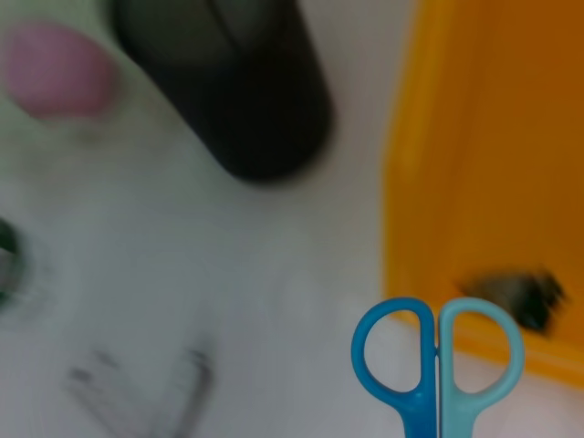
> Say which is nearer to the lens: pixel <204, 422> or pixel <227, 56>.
Pixel <227, 56>
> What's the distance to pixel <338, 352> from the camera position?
About 0.266 meters
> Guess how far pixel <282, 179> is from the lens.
About 0.299 meters
